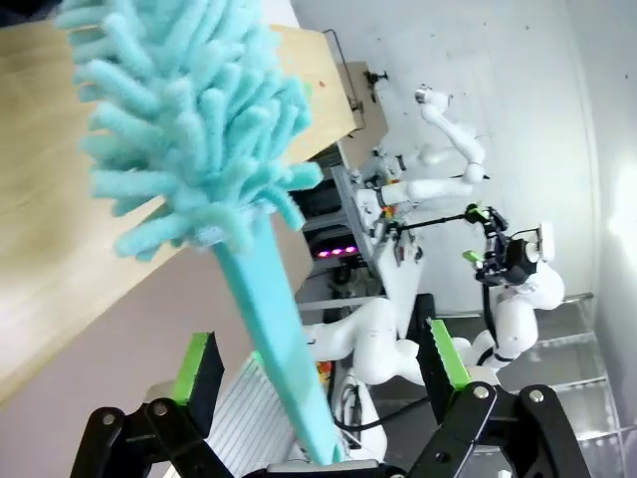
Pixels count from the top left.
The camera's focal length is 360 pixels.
What's the distance to the surface at [382, 37] from the camera position in cm? Say it as you would aloud.
Answer: two hundred eighty-one centimetres
What's the distance to the surface at [573, 371] from the camera position in cm? Say it as you would aloud.
Answer: two hundred seventy-one centimetres
What's the distance to the surface at [460, 108] from the camera position in cm? Say it as you would aloud.
Answer: two hundred eighty-nine centimetres
